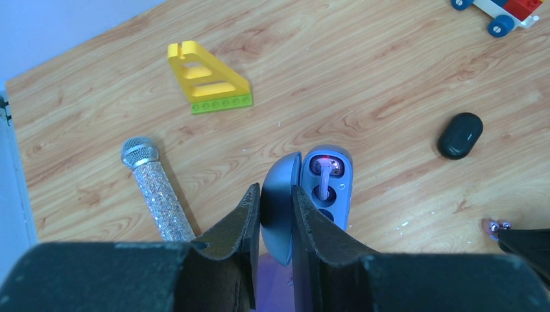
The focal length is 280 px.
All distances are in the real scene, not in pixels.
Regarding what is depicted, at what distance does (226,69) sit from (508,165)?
1.269 feet

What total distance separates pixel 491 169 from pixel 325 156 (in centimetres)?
33.3

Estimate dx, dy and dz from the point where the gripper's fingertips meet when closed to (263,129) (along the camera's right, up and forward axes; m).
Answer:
(-0.024, 0.061, 0.269)

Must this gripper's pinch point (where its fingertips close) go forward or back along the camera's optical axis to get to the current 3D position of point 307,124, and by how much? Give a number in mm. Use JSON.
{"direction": "forward", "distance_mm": 260}

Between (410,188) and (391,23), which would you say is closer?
(410,188)

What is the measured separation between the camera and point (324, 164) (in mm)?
146

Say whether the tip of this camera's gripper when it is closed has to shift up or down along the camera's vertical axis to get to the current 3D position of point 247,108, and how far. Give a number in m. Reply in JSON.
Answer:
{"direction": "up", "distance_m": 0.094}

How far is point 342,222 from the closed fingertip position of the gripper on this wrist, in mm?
39

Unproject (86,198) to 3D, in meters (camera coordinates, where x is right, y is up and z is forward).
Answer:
(-0.307, -0.063, 0.440)

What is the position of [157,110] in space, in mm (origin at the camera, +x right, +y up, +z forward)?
(-197, 77, 449)

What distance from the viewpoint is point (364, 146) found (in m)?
0.391

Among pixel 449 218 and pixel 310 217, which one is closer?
pixel 310 217

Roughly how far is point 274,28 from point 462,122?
11.98 inches

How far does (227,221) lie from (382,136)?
1.117 ft

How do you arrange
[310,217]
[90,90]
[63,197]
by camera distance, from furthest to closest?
[90,90]
[63,197]
[310,217]

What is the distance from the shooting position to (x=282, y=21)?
445mm

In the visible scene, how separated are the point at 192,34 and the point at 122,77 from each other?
5.48 inches

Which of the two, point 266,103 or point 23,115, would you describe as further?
point 23,115

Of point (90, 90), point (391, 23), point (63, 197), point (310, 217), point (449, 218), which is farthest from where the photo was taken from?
point (90, 90)

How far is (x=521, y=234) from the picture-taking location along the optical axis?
1.031ft

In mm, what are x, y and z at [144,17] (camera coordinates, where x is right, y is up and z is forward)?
(-237, 247, 486)

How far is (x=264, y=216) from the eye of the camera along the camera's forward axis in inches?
5.62

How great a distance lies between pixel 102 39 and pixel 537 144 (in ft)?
2.254

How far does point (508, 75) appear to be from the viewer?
0.379m

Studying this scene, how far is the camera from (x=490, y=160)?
0.364 m

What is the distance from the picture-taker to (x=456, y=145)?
0.351 meters

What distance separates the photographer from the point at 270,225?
0.142 m
